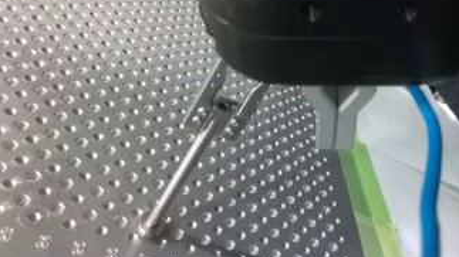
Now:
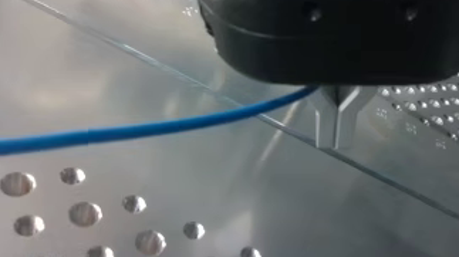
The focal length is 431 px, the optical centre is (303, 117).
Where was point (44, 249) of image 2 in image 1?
out of view
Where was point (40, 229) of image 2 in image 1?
out of view
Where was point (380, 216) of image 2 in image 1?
out of view
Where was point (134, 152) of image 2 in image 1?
out of view
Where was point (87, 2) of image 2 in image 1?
out of view
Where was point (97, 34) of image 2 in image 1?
out of view
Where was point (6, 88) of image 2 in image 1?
out of view
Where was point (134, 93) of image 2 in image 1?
out of view
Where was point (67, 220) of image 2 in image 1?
out of view
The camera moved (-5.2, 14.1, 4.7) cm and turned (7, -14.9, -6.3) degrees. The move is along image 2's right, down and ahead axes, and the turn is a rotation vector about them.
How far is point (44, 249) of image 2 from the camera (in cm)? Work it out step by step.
Match in image 1: out of view, so can't triangulate
Estimated depth ≈ 11.3 cm
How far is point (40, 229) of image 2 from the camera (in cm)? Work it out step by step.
Match in image 1: out of view, so can't triangulate
Estimated depth ≈ 11.6 cm
